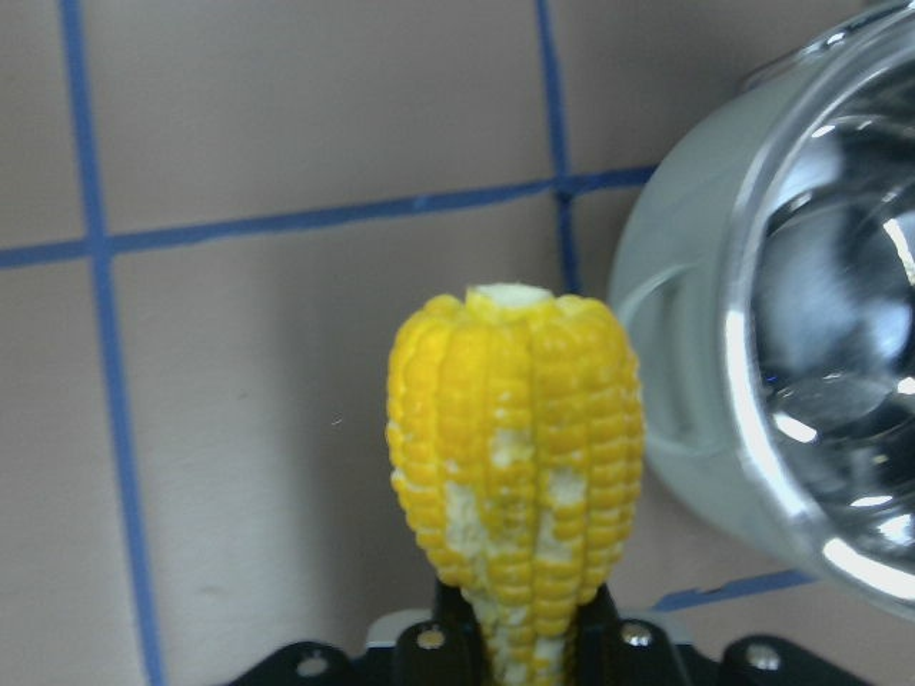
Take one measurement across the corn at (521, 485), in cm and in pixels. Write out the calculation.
True span ≈ 4.6 cm
Endpoints: (393, 485), (638, 485)
Span in the image = 638 - 393 = 245 px
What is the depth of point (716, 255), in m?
0.22
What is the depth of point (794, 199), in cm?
32.3
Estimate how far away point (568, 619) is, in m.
0.12
